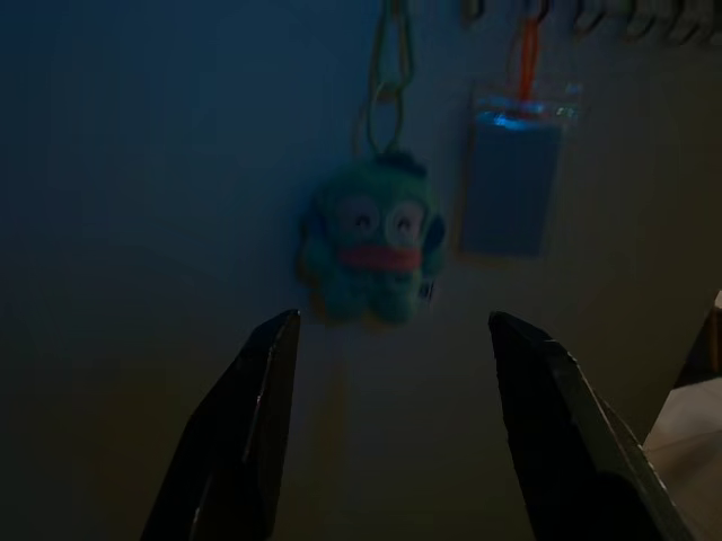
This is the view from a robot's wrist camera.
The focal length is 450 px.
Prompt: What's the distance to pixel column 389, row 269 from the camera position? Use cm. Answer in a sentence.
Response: It's 25.3 centimeters away.

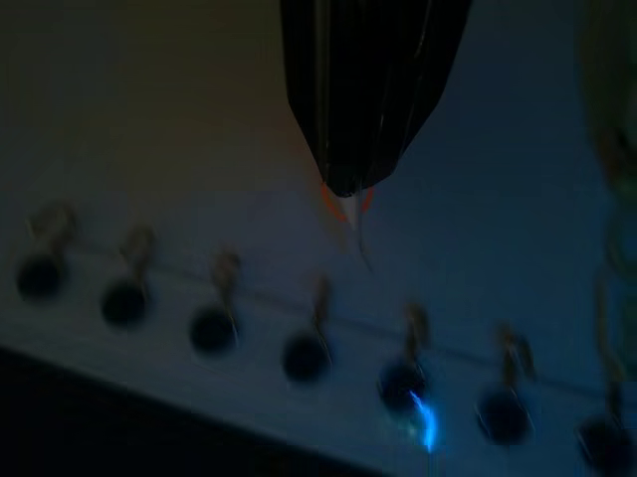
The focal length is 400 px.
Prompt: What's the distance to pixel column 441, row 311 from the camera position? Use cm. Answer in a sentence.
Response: It's 17.1 centimeters away.

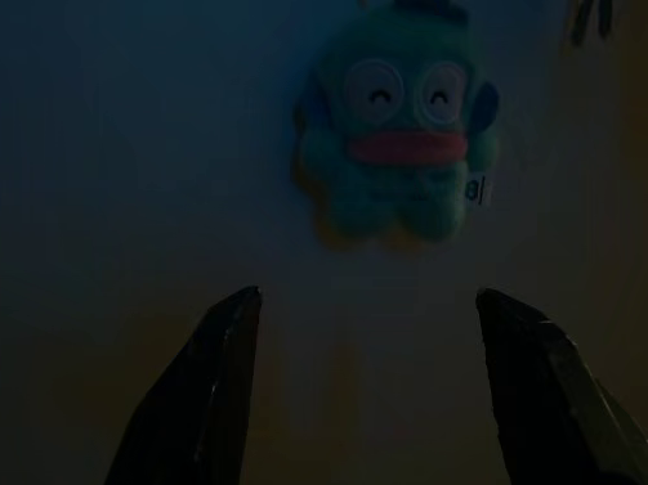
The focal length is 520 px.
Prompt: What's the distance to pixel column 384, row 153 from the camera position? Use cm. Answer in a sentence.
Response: It's 20.7 centimeters away.

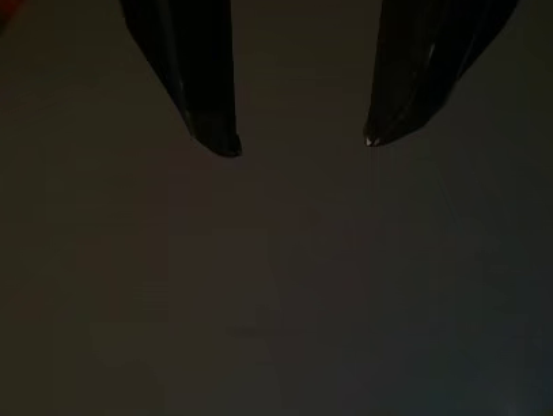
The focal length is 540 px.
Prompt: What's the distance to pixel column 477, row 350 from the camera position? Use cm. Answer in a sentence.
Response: It's 25.5 centimeters away.

